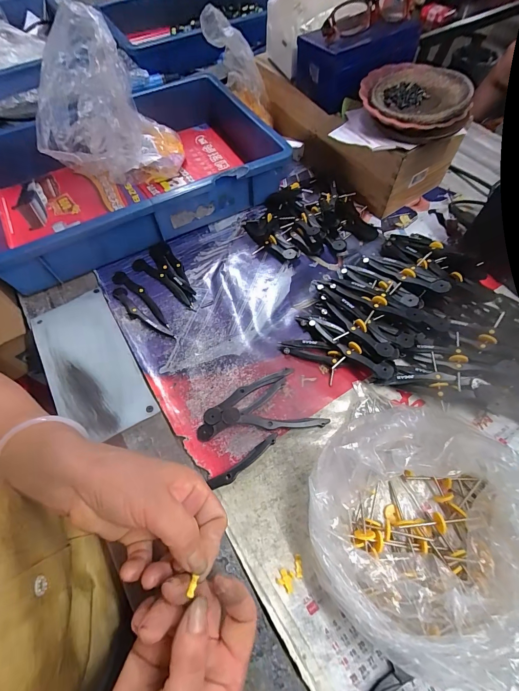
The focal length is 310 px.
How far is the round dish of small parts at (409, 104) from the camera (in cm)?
40.3
